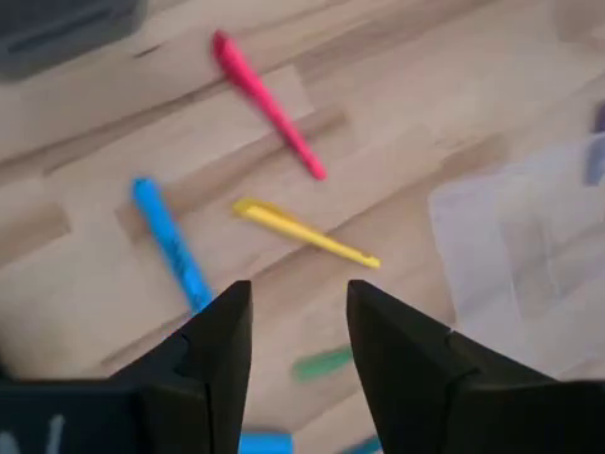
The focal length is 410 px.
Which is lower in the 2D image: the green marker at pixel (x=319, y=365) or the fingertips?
The green marker at pixel (x=319, y=365) is lower in the 2D image.
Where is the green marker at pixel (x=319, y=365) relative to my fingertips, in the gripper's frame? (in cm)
The TCP reaches the green marker at pixel (x=319, y=365) after a tool-frame translation of 3 centimetres to the right, 17 centimetres down and 19 centimetres forward.
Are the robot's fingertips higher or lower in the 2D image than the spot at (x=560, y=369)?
The robot's fingertips are higher in the 2D image.
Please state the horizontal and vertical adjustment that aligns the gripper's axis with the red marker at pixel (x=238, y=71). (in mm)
The in-plane displacement from the gripper axis to the red marker at pixel (x=238, y=71) amounts to 31 millimetres to the left and 64 millimetres up.
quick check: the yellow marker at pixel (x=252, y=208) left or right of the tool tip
The answer is left.
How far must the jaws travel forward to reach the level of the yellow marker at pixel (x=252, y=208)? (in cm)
20 centimetres from the fingertips.
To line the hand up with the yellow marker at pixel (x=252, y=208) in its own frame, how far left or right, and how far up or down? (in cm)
You'd move 2 centimetres to the left and 4 centimetres down.
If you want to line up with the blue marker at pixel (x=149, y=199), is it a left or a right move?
Pretty sure it's left.
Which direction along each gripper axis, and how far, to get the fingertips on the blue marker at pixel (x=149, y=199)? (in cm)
The TCP reaches the blue marker at pixel (x=149, y=199) after a tool-frame translation of 9 centimetres to the left, 2 centimetres down and 18 centimetres forward.
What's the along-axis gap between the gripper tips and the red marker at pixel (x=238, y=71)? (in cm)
23 centimetres.
